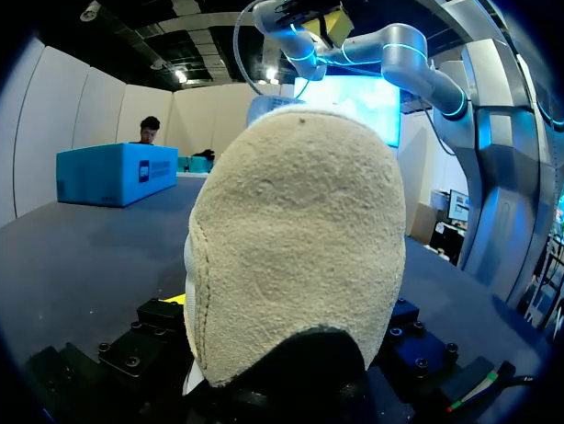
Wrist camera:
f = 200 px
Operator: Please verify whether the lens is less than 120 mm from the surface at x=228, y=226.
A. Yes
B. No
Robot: A.
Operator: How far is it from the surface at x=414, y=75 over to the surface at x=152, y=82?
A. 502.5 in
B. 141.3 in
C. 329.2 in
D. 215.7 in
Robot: D.
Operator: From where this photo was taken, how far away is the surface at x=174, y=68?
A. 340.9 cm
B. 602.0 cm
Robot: A.
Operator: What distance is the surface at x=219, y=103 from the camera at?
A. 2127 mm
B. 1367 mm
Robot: A.
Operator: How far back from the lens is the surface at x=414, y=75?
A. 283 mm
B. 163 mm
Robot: A.
